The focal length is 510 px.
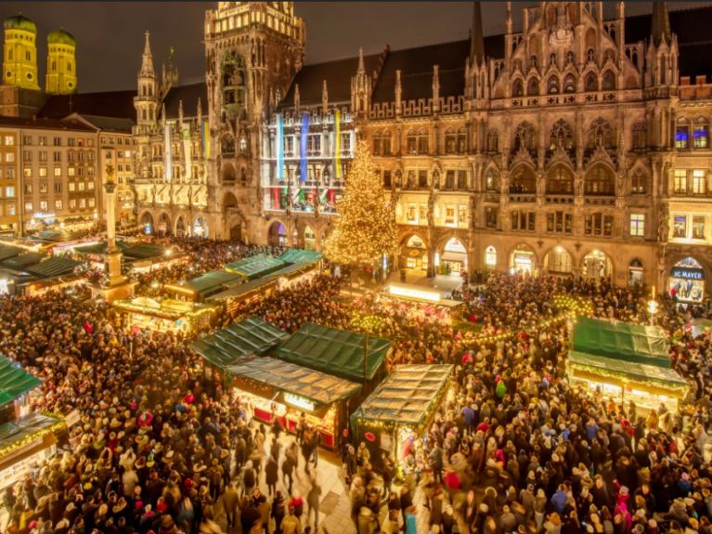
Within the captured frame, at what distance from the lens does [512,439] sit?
14.7 metres

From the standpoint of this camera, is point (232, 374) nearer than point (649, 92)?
Yes

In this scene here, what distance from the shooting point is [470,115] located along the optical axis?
138 feet

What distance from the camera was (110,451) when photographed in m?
14.0

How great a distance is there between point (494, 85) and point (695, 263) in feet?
65.2

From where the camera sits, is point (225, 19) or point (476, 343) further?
point (225, 19)

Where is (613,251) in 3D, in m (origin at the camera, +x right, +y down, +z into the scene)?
(18.82, -1.15, 37.59)

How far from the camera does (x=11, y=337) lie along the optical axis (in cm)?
2320

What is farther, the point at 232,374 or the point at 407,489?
the point at 232,374

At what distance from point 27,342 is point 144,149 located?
53814 mm

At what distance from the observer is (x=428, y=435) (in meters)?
15.9

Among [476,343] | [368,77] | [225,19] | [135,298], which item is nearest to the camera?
[476,343]

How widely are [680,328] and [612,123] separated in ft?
59.7

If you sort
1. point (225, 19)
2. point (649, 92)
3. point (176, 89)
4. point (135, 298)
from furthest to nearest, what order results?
point (176, 89) > point (225, 19) > point (649, 92) > point (135, 298)

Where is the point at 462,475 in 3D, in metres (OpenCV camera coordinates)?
(2.90, 5.66, 13.98)

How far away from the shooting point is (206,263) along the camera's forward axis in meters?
40.3

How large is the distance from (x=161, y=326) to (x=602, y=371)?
69.2 ft

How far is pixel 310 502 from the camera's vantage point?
13.4m

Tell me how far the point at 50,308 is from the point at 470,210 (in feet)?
101

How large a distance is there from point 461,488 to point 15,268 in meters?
34.7

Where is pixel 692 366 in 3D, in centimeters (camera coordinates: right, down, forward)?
(1345, 398, 2056)

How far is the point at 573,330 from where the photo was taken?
2233 cm

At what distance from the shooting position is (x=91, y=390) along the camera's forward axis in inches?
725
